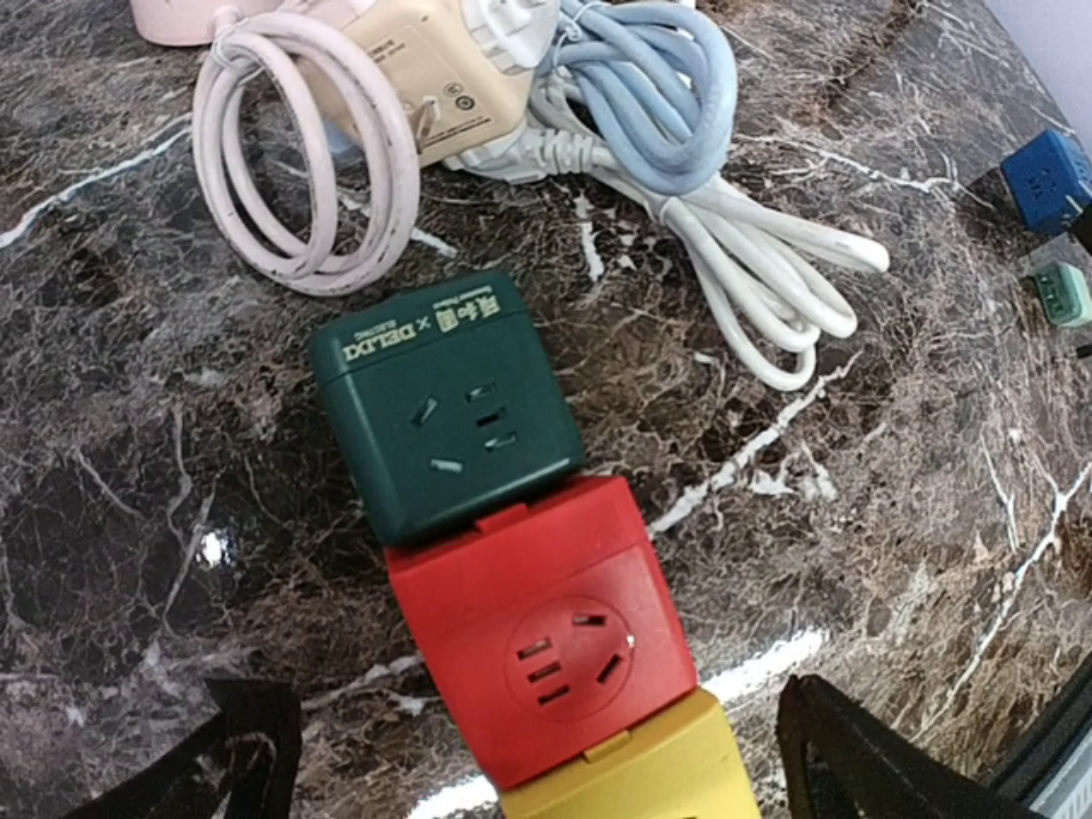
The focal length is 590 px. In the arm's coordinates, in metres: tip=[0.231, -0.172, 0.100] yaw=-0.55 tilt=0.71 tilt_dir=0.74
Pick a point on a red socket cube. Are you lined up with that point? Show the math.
Red socket cube: pixel (540, 615)
Going straight down, the gripper lands at: (515, 690)
Gap right in the image: about 0.005 m
Gap up in the image: about 0.017 m
Image right, in the arm's axes = (cos(yaw), sin(yaw)) = (cos(-0.55), sin(-0.55)) = (0.853, -0.523)
Image up, in the arm's axes = (-sin(yaw), cos(yaw)) = (0.523, 0.853)
Move = gap right * image right + gap up * image up = 0.005 * (0.853, -0.523) + 0.017 * (0.523, 0.853) = (0.013, 0.012) m
Goal = tip + move = (0.231, -0.172) + (0.013, 0.012) = (0.244, -0.160) m
Length of the move = sqrt(0.013^2 + 0.012^2) = 0.018 m
Lined up (within 0.02 m)? 0.018 < 0.02, so yes
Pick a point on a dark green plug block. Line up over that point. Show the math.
Dark green plug block: pixel (453, 422)
Going straight down, the gripper lands at: (515, 690)
Gap right in the image: about -0.013 m
Gap up in the image: about 0.061 m
Image right, in the arm's axes = (cos(yaw), sin(yaw)) = (cos(-0.55), sin(-0.55)) = (0.853, -0.523)
Image up, in the arm's axes = (-sin(yaw), cos(yaw)) = (0.523, 0.853)
Move = gap right * image right + gap up * image up = -0.013 * (0.853, -0.523) + 0.061 * (0.523, 0.853) = (0.021, 0.059) m
Goal = tip + move = (0.231, -0.172) + (0.021, 0.059) = (0.252, -0.113) m
Length of the move = sqrt(0.021^2 + 0.059^2) = 0.063 m
Already lined up (within 0.02 m)? 0.063 >= 0.02, so no
